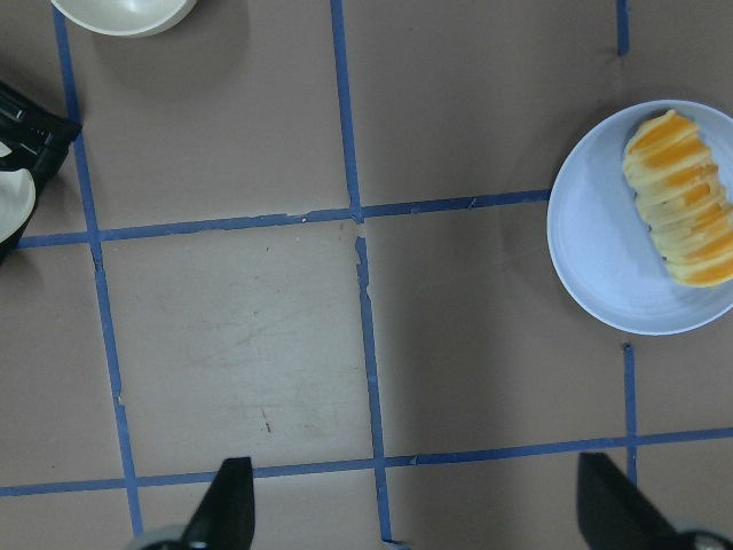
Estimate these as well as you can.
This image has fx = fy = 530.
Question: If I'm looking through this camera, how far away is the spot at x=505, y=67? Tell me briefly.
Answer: Approximately 0.461 metres.

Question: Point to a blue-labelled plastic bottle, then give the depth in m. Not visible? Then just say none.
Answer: none

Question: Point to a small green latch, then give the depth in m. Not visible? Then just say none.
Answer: none

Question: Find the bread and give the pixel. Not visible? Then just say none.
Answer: x=683, y=198

